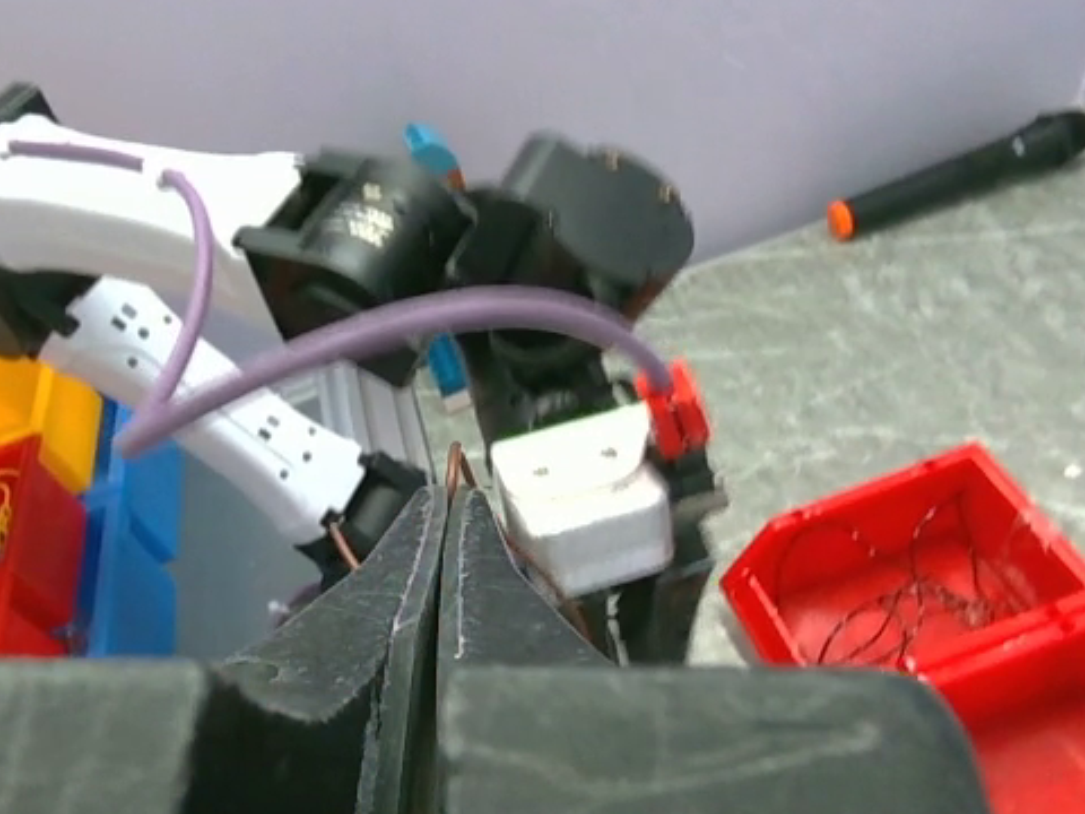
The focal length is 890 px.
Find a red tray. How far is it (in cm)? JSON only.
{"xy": [914, 568], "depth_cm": 59.1}
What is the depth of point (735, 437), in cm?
70.4
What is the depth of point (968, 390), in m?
0.68
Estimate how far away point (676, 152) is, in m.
0.80
